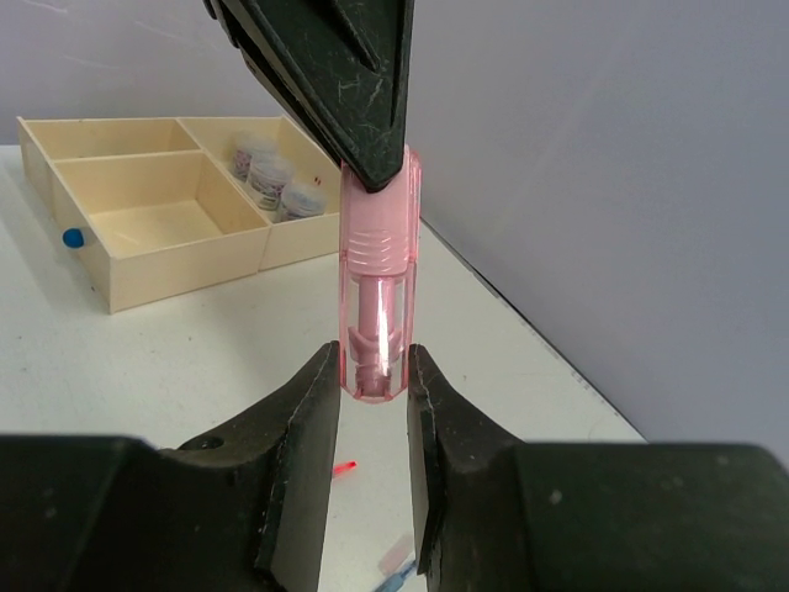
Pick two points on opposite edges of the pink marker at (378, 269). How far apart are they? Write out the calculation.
Actual span ≈ 6.2 cm
Edge pixels: (373, 401), (381, 192)
Span in the image = √((381 - 373)² + (401 - 192)²) = 209 px
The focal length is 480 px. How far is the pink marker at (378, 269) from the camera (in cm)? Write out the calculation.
Distance from the camera = focal length × actual span / span in the image = 480 × 6.2 / 209 = 14.2 cm
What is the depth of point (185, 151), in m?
0.56
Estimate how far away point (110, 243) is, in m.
0.51
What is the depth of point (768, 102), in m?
0.48
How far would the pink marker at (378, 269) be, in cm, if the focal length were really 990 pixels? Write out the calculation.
Distance from the camera = focal length × actual span / span in the image = 990 × 6.2 / 209 = 29.4 cm
